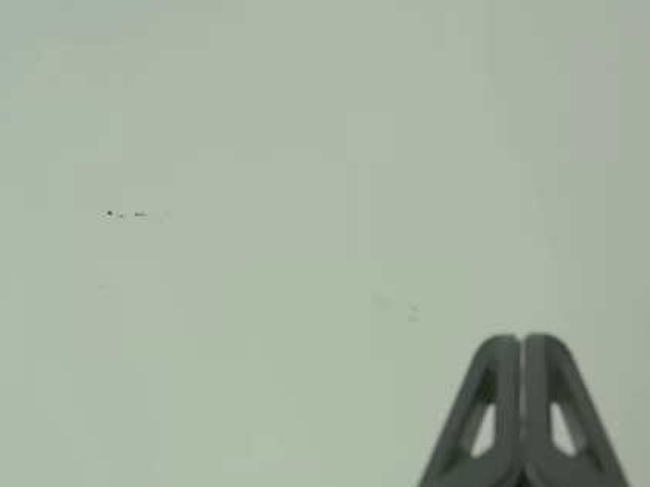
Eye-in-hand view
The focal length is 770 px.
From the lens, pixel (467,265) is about 65.3 cm away.
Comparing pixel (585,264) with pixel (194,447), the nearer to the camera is pixel (585,264).
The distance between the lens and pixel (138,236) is 70.9 cm.
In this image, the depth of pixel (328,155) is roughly 63.5 cm.
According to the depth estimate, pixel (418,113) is 60.0 cm from the camera.
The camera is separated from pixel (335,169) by 63.9 cm.
